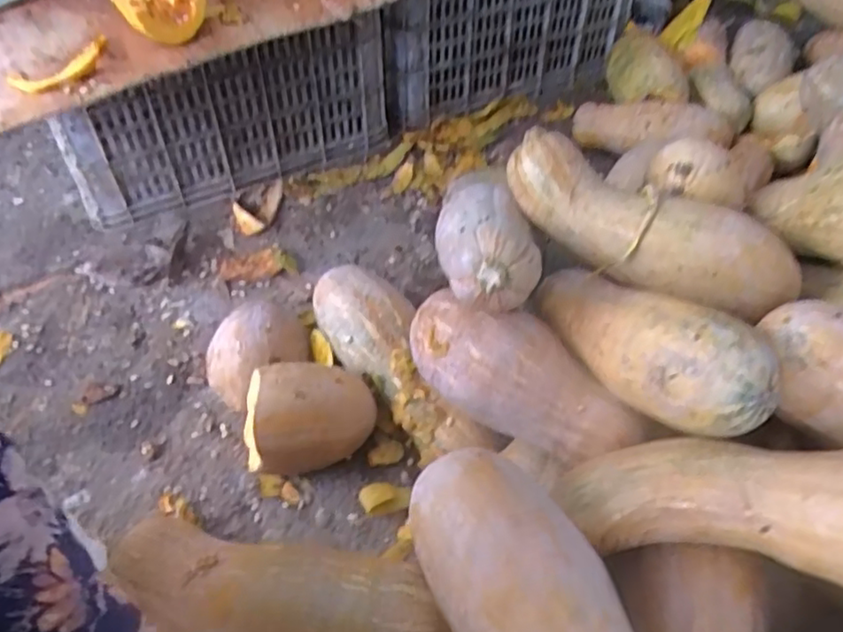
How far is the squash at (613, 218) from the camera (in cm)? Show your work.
Endpoints: (505, 170), (797, 297)
Physical size ≈ 34.6 cm
Size in pixels = √((797 - 505)² + (297 - 170)²) = 318 px
Focal length ≈ 660 px
Distance from the camera = focal length · physical size / size in pixels = 660 · 34.6 / 318 = 71.8 cm
